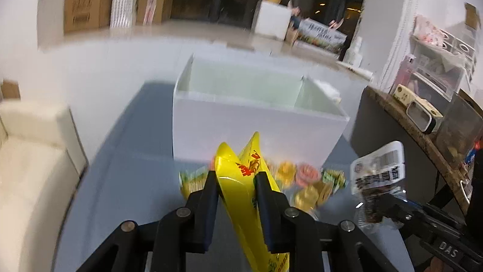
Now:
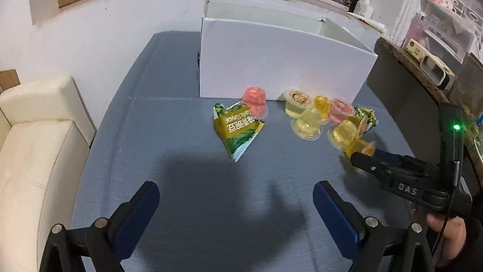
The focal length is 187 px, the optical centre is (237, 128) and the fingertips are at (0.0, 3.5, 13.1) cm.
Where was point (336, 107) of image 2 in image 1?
[301, 173]
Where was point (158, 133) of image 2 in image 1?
[134, 190]
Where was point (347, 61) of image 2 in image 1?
[316, 128]
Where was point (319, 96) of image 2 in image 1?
[284, 163]
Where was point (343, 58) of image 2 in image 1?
[310, 128]
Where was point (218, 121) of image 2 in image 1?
[182, 190]
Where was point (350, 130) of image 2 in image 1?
[312, 195]
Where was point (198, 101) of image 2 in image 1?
[171, 163]
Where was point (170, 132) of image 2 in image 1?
[144, 190]
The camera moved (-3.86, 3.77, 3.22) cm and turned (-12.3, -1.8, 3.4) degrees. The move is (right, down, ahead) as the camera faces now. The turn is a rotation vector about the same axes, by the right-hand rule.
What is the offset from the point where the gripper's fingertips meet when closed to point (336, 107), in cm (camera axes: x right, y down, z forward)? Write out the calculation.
Match in image 1: (301, 173)
Lens distortion: too large to triangulate
Estimated depth ≈ 26.2 cm
Right of the camera ≈ 15.4 cm
Down from the camera ≈ -3.2 cm
From the fingertips = (right, down, depth) - fingertips = (15.4, -3.2, 26.2) - (0.0, 3.5, 13.1) = (15.4, -6.7, 13.1) cm
Between the fingers? no
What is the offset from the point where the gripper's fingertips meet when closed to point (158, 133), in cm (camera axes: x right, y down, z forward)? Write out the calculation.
Match in image 1: (134, 190)
Lens distortion: too large to triangulate
Estimated depth ≈ 21.8 cm
Right of the camera ≈ -9.9 cm
Down from the camera ≈ 0.7 cm
From the fingertips = (right, down, depth) - fingertips = (-9.9, 0.7, 21.8) - (0.0, 3.5, 13.1) = (-9.9, -2.8, 8.7) cm
Between the fingers? no
